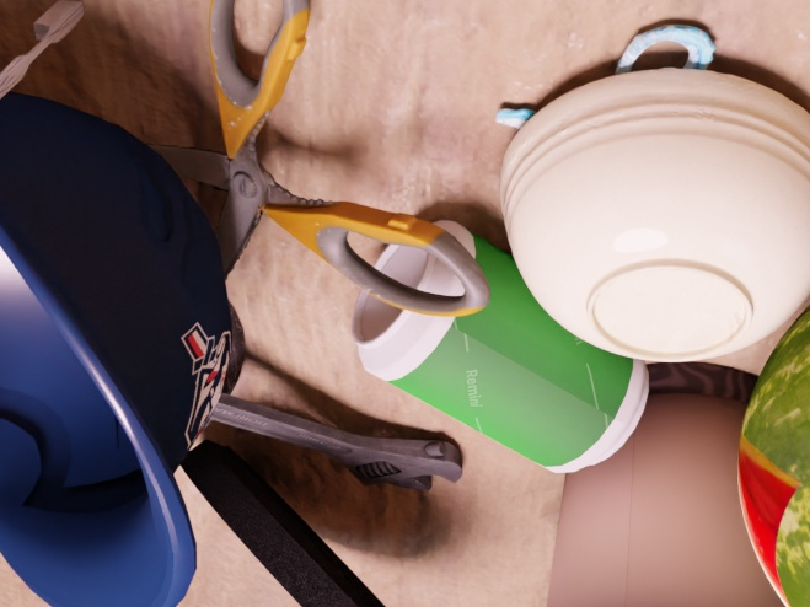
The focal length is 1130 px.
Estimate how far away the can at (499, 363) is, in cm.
58.3
